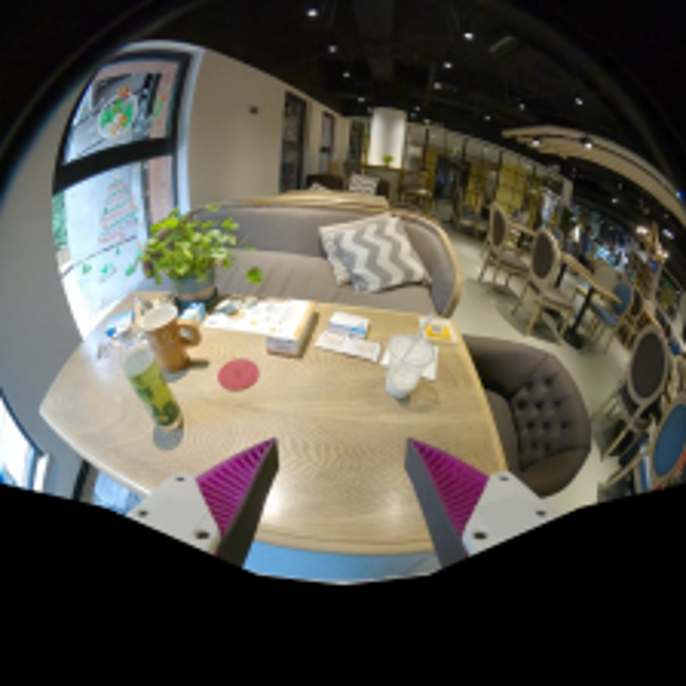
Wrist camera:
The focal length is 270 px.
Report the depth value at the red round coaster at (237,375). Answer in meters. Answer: 0.528 meters.
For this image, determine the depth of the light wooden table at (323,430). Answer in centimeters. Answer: 44.9 centimeters.
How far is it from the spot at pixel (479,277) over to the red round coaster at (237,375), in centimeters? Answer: 316.9 centimeters.
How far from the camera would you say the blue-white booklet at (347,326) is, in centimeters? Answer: 66.0 centimeters.
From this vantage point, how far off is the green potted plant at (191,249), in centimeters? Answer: 57.9 centimeters.
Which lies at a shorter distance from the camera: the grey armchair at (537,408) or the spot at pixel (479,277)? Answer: The grey armchair at (537,408).
